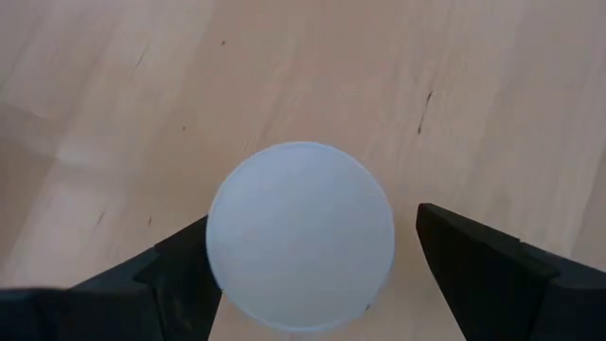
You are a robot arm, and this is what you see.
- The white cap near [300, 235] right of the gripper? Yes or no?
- No
